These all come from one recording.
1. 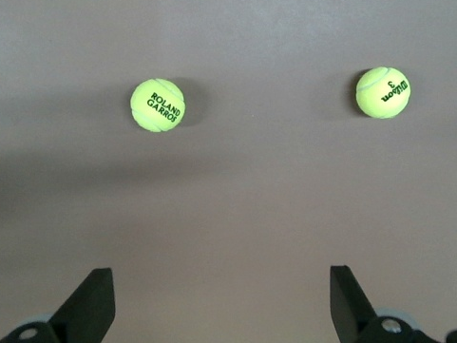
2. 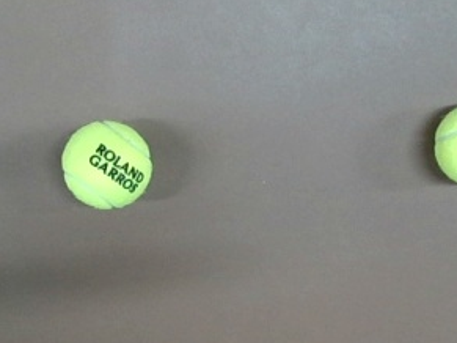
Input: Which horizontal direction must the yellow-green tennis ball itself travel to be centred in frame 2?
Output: right
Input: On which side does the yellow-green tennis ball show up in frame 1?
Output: left
